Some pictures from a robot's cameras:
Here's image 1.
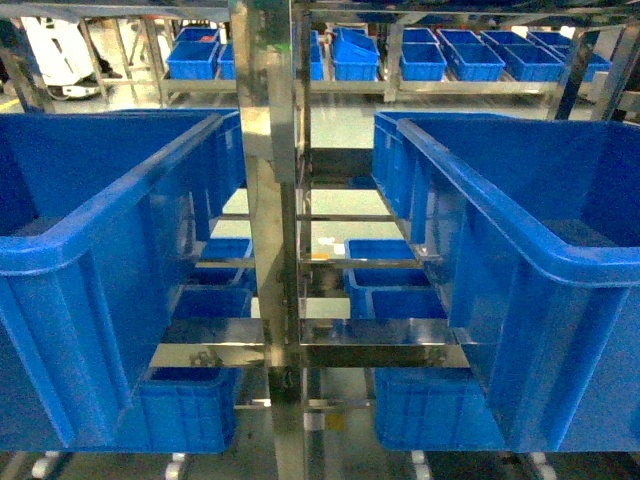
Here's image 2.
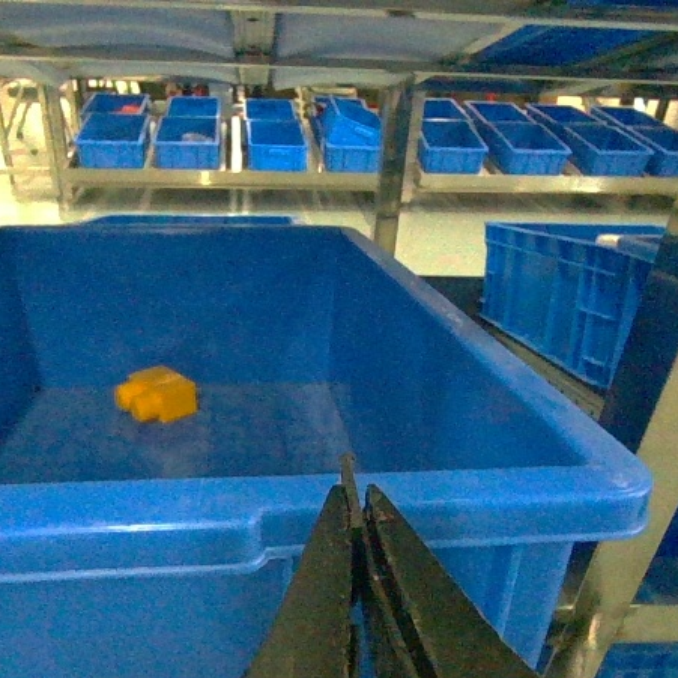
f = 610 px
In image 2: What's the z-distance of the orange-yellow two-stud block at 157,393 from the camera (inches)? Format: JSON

{"value_in": 22.3}

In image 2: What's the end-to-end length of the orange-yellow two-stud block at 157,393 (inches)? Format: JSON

{"value_in": 3.1}

